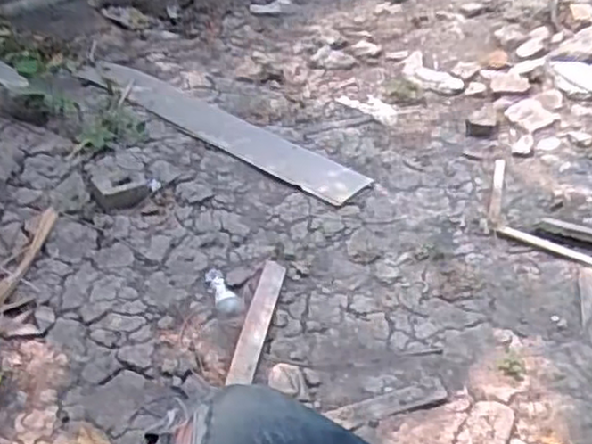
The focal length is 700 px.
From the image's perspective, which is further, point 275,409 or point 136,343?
point 136,343

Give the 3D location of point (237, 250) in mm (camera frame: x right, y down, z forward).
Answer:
(-107, 53, 1279)

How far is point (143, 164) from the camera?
1444mm

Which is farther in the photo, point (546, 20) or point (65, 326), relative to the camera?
point (546, 20)

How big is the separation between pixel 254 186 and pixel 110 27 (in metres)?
0.88

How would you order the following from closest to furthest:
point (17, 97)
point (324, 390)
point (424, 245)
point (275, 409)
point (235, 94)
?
point (275, 409)
point (324, 390)
point (424, 245)
point (17, 97)
point (235, 94)

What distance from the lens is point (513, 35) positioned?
1865 mm

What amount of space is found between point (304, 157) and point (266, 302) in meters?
0.45

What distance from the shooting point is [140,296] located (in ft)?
3.87

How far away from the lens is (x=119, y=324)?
1.13 metres

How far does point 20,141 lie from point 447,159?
914 millimetres

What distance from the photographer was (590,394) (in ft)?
3.52

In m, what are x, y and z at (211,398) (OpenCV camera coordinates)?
(-0.079, 0.166, 0.653)

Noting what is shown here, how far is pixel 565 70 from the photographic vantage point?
170.2 centimetres

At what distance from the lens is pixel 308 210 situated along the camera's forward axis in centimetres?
136.4

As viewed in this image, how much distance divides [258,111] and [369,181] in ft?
1.23

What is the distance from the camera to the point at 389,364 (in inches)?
43.81

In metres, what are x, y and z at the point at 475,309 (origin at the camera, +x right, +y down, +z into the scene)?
(0.309, 0.151, 1.213)

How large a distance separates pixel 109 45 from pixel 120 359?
43.15 inches

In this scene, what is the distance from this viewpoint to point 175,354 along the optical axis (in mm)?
1102

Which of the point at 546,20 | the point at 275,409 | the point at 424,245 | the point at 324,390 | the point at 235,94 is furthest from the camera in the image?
the point at 546,20

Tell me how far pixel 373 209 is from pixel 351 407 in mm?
457

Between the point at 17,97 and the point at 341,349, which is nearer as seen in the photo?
the point at 341,349
